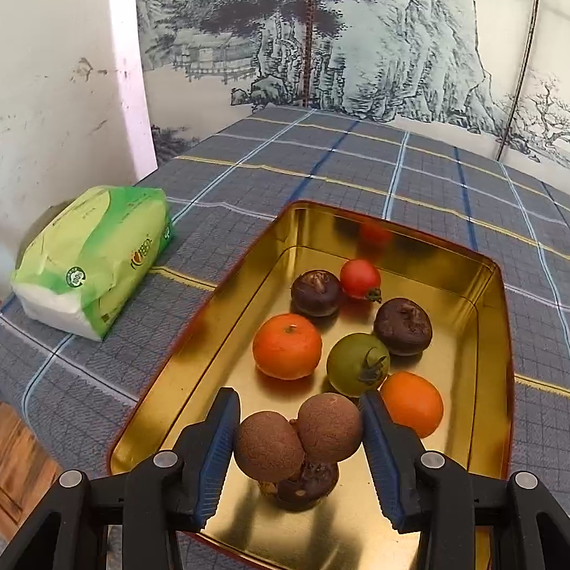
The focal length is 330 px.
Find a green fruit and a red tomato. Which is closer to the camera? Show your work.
Green fruit: at (356, 363), depth ≈ 17.6 cm
Red tomato: at (359, 276), depth ≈ 23.2 cm
Depths: 17.6 < 23.2
Closer to the camera: green fruit
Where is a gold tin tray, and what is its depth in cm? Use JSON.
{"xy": [342, 543], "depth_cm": 14.1}
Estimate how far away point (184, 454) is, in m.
0.077
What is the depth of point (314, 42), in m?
0.561
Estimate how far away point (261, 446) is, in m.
0.097
